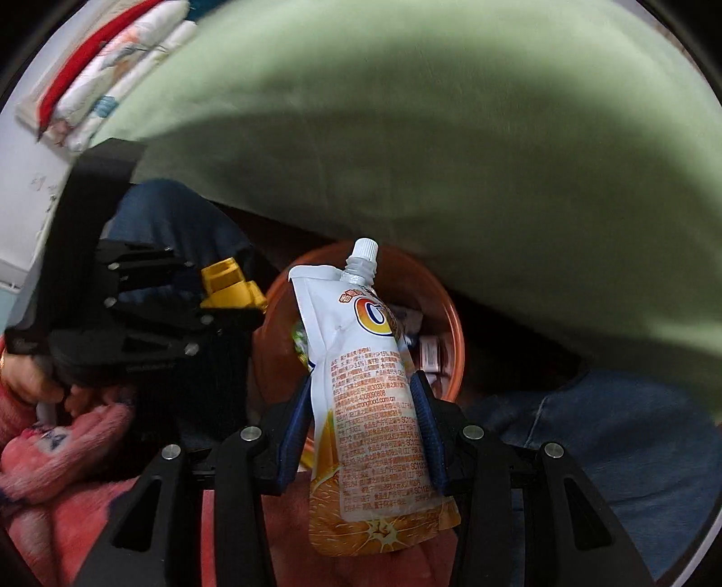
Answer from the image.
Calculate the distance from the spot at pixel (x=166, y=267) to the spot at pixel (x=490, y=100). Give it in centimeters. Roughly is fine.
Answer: Best guess: 18 centimeters.
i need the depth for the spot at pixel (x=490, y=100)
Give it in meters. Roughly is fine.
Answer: I'd estimate 0.08 meters.
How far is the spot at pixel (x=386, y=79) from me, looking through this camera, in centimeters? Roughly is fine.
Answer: It's about 10 centimeters away.
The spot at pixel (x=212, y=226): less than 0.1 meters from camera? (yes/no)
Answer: No.
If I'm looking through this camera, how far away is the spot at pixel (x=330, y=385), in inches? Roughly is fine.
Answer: Roughly 4 inches from the viewpoint.
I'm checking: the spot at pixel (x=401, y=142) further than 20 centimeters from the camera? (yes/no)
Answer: No.
